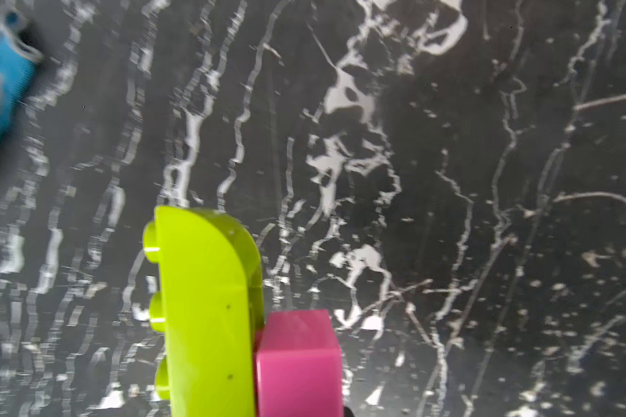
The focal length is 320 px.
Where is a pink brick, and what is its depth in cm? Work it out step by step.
Location: (298, 357)
Opposite edges: (258, 401), (342, 398)
Apparent size = sqrt((342 - 258)^2 + (401 - 398)^2) = 84 px
True size: about 1.7 cm
Distance = focal length * true size / apparent size = 320 * 1.7 / 84 = 6.5 cm
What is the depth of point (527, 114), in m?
0.142
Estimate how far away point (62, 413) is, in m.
0.241
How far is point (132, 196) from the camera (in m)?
0.229
